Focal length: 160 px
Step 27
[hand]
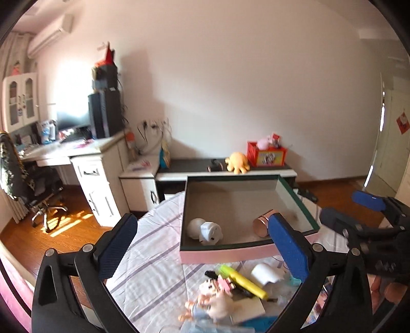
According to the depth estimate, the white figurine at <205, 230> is 11 inches from the camera.
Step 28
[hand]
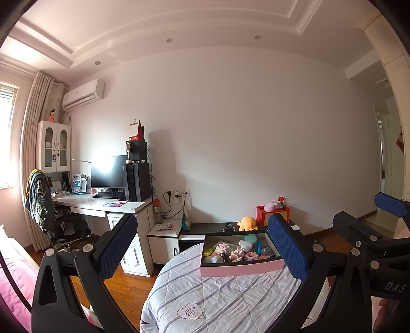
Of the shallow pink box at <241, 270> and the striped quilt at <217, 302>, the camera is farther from the shallow pink box.
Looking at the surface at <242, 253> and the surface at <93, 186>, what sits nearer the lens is the surface at <242, 253>.
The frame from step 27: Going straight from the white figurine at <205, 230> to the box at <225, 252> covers 2 inches.
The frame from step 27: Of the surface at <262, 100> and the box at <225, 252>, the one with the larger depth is the surface at <262, 100>.
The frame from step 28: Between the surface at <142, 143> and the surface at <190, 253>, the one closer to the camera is the surface at <190, 253>.
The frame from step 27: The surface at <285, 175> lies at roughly 47 inches from the camera.
